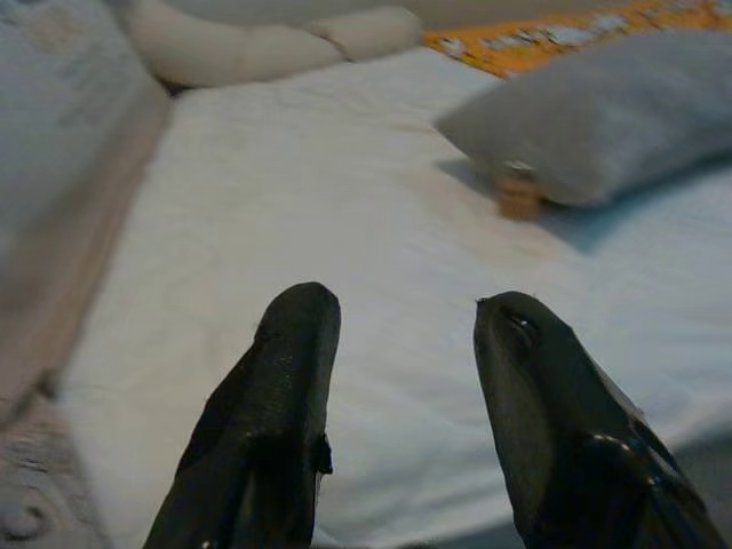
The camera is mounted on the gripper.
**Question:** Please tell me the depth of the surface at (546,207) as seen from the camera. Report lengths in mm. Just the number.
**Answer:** 525

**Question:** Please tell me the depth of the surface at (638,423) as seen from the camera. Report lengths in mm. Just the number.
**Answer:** 63

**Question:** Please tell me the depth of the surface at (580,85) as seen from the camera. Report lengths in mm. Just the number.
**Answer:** 465

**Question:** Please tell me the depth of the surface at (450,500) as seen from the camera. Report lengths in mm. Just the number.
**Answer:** 303

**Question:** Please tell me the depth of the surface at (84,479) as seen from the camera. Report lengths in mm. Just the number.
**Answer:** 318

